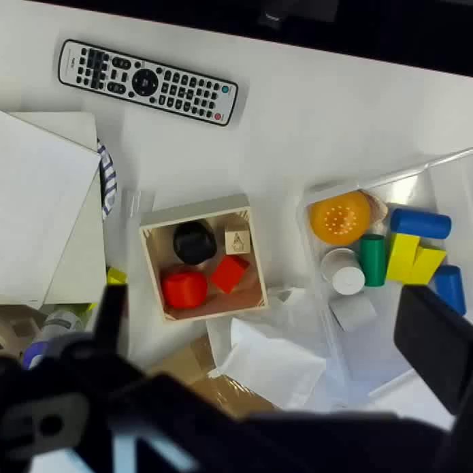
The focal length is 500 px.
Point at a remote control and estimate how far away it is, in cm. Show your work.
Location: (139, 80)
Edge pixels: (60, 59), (234, 106)
Size in the image = √((234 − 60)² + (106 − 59)²) = 180 px
Real size ≈ 20.5 cm
Distance = focal length × real size / size in the image = 500 × 20.5 / 180 = 56.9 cm
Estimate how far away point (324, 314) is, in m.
0.658
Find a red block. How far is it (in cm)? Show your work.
Location: (227, 276)
Edge pixels: (219, 288), (239, 258)
Size in the image = √((239 − 219)² + (288 − 258)²) = 36 px
Real size ≈ 4.6 cm
Distance = focal length × real size / size in the image = 500 × 4.6 / 36 = 63.9 cm
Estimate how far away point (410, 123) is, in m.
0.593
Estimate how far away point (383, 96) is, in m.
0.585
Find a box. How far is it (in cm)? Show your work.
Location: (224, 211)
Edge pixels: (191, 204), (214, 316)
Size in the image = √((214 − 191)² + (316 − 204)²) = 114 px
Real size ≈ 14.2 cm
Distance = focal length × real size / size in the image = 500 × 14.2 / 114 = 62.3 cm
